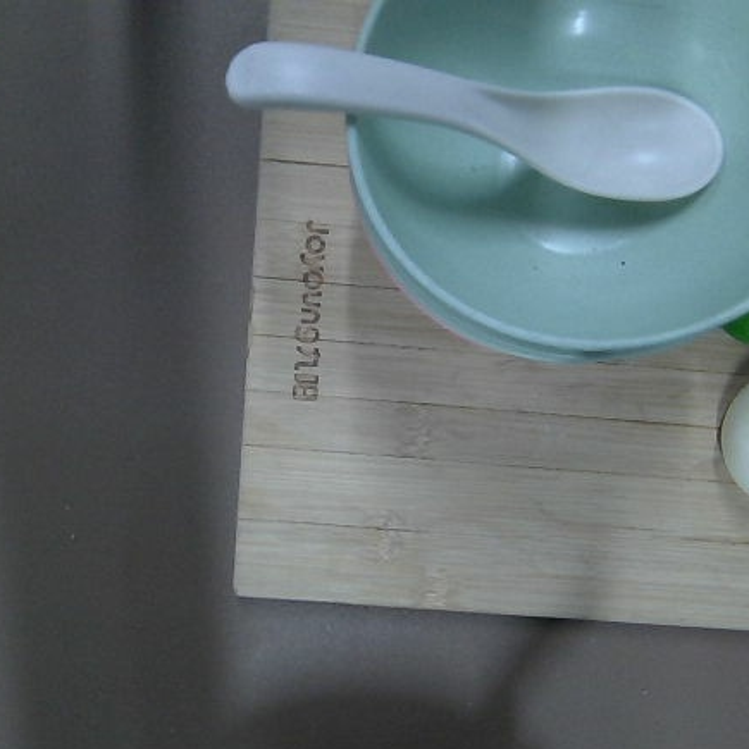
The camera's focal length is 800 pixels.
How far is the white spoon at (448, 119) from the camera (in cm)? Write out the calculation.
Real size ~ 15.0 cm
Edge pixels: (228, 91), (721, 154)
Size in the image = sqrt((721 - 228)**2 + (154 - 91)**2) = 497 px
Depth = focal length * real size / size in the image = 800 * 15.0 / 497 = 24.1 cm
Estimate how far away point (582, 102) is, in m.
0.242
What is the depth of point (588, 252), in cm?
25.7
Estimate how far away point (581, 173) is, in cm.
24.3
